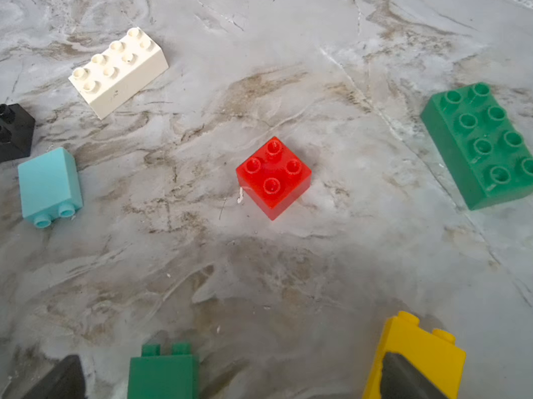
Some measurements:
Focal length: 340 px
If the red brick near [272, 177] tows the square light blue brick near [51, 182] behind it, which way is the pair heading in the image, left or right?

Right

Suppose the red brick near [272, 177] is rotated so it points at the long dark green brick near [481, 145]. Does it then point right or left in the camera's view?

Right

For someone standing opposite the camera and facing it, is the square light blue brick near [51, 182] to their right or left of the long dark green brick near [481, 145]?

Right

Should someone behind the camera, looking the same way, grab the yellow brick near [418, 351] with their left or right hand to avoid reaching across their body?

Right

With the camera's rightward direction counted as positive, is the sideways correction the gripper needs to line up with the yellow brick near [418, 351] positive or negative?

Positive

